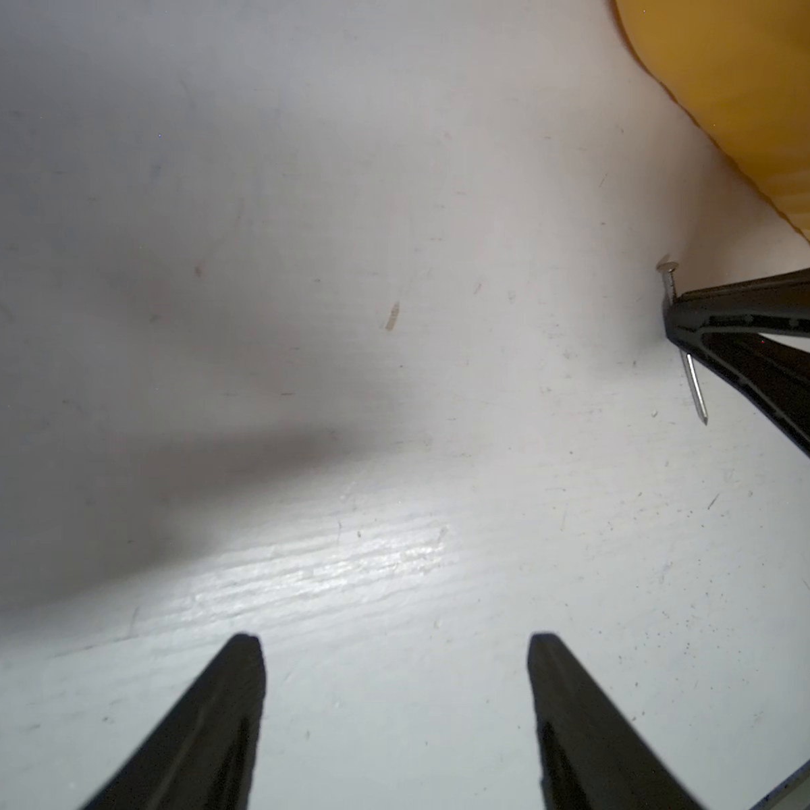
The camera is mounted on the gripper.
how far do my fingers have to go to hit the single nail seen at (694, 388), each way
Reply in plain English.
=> 0.126 m right, 0.003 m up and 0.113 m forward from the fingertips.
